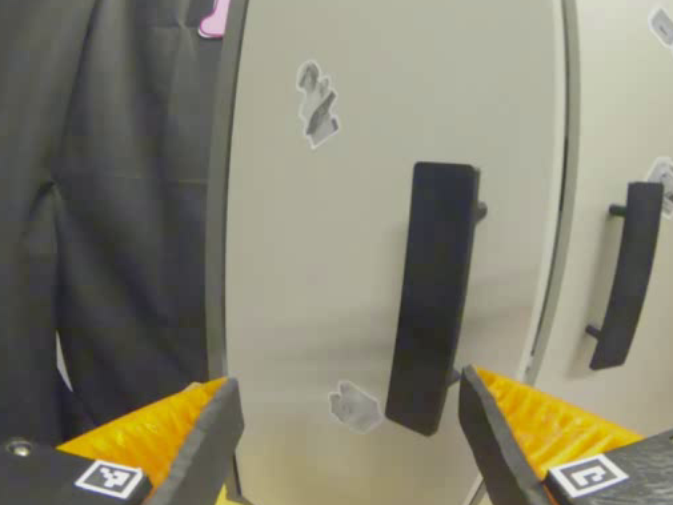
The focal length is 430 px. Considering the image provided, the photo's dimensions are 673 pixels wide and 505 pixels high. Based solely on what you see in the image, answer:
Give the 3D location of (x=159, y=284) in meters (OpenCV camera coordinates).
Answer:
(-0.407, 0.098, 0.930)

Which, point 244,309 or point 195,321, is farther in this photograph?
point 195,321

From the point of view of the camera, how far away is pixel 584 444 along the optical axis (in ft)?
0.30

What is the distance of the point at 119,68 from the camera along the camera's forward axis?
847 millimetres

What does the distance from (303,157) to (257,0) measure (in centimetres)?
18.0

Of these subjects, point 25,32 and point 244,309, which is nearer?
point 244,309

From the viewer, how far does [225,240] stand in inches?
14.39

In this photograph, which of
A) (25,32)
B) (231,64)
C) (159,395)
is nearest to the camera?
(231,64)

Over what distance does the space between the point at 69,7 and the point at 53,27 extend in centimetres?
8.7

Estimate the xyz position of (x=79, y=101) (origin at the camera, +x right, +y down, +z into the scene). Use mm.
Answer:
(-652, -390, 862)

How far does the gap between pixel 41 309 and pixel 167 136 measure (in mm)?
579

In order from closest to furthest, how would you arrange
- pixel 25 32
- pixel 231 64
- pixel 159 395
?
pixel 231 64 < pixel 25 32 < pixel 159 395

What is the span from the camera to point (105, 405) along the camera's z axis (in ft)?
3.33

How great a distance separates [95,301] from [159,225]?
300 millimetres

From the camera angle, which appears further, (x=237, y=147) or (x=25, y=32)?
(x=25, y=32)

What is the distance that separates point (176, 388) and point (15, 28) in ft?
3.50

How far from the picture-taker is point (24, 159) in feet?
2.54

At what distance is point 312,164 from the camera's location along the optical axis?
0.28 m

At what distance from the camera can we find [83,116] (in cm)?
86.6

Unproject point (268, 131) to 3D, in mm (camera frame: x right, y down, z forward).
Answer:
(-52, -103, 308)

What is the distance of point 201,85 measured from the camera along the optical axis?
845mm

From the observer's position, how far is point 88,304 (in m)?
0.94

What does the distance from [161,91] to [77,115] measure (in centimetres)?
24.7
